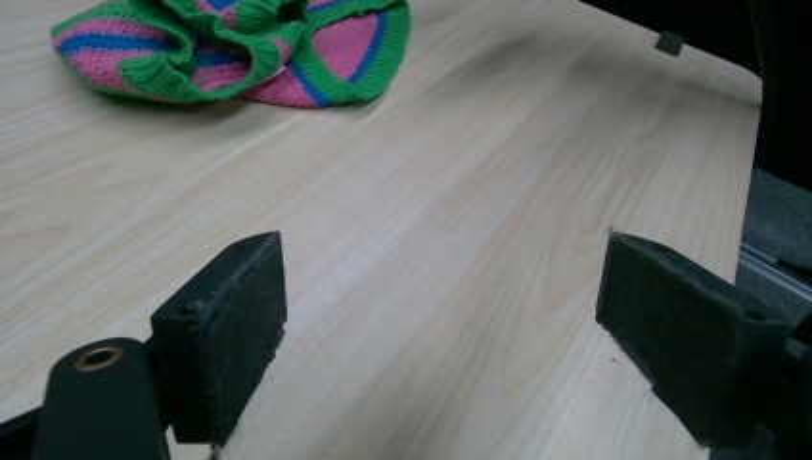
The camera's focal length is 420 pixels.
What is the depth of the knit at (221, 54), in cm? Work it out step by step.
Real span ≈ 18.9 cm
Opposite edges: (58, 54), (403, 54)
Apparent span = 403 - 58 = 345 px
Distance from the camera = focal length × real span / apparent span = 420 × 18.9 / 345 = 23.0 cm
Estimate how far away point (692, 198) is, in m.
0.236
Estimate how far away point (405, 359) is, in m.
0.150
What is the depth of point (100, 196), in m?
0.174
